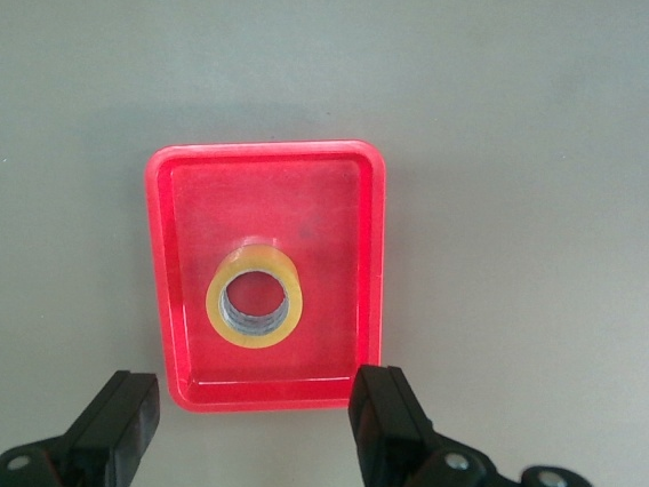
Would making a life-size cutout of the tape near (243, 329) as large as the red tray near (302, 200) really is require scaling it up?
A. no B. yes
B. yes
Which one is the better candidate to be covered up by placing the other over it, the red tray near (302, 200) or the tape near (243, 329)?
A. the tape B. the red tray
A. the tape
